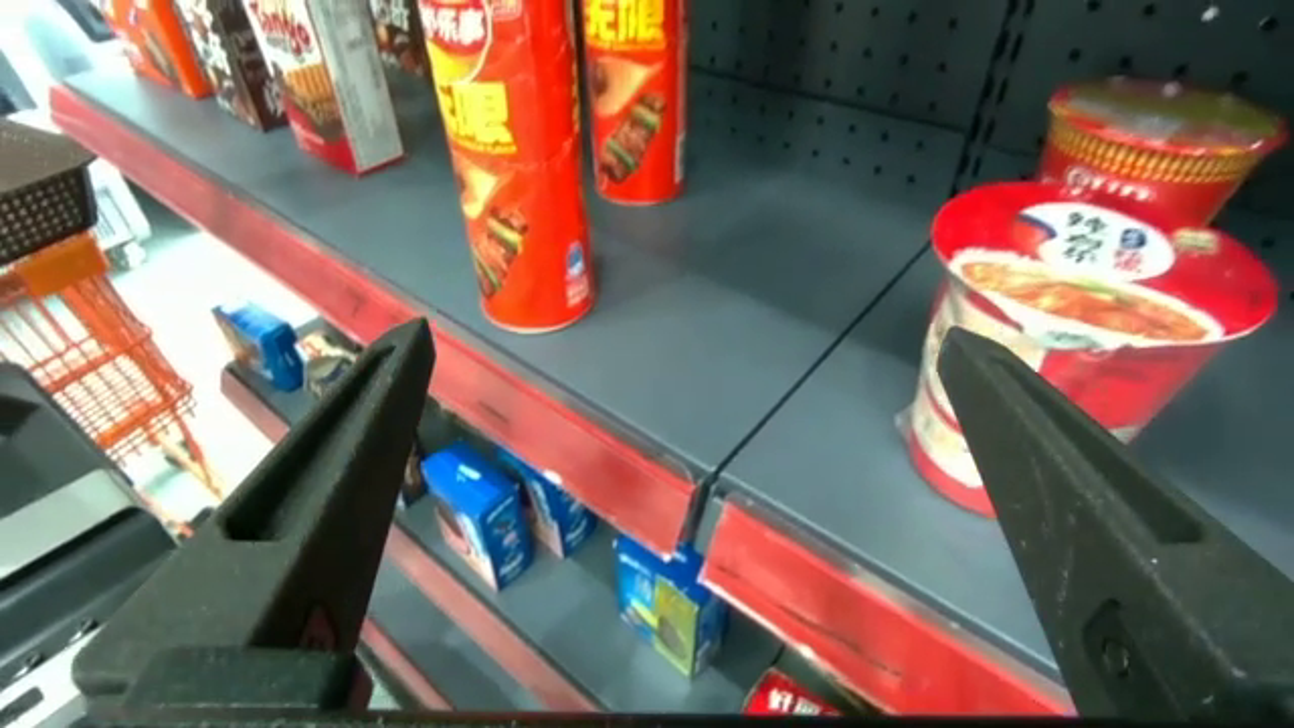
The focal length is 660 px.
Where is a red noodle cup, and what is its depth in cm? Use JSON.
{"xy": [1113, 290], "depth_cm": 20.5}
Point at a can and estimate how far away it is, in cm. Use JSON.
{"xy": [635, 140], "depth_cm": 43.7}
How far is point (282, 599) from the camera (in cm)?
6.9
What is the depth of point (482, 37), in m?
0.261
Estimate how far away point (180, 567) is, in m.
0.070
